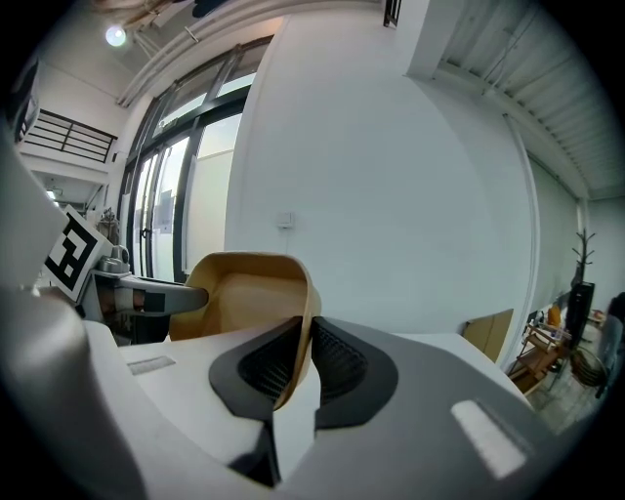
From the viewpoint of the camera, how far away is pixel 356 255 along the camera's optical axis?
0.671 m

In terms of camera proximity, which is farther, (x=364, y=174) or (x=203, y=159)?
(x=203, y=159)

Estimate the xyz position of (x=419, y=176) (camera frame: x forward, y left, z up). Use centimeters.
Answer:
(60.5, -54.1, 35.8)

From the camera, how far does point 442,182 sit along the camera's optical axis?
1.915 feet

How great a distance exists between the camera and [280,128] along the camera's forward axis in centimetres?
69.8

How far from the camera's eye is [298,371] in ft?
0.298

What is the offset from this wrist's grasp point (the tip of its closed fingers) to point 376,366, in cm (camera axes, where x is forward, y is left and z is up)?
(-5.7, -3.4, 0.3)

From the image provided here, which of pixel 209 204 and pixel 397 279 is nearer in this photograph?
pixel 397 279

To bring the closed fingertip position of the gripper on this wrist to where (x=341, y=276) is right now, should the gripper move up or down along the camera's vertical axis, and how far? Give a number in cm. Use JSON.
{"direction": "down", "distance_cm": 8.7}

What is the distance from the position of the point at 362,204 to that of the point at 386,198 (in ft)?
0.390

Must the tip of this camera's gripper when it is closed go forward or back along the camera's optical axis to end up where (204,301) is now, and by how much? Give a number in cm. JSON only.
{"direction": "forward", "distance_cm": 4.9}

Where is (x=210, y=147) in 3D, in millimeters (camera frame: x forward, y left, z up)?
(1189, 1055, 1036)

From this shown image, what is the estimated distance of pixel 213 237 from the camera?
1175 millimetres

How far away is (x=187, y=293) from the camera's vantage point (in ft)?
0.460

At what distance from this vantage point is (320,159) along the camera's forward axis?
26.65 inches

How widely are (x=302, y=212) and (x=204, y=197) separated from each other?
44.45 inches

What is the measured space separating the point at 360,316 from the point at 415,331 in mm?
328

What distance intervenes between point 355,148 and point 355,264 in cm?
57.5

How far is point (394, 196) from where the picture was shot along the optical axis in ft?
2.075

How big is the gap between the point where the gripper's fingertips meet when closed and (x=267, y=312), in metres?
0.057

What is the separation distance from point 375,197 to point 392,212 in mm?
105

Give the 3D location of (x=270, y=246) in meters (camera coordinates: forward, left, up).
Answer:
(0.736, 0.213, 0.004)

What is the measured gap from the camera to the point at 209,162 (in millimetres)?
1177

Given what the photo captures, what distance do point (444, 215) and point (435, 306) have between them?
470 millimetres
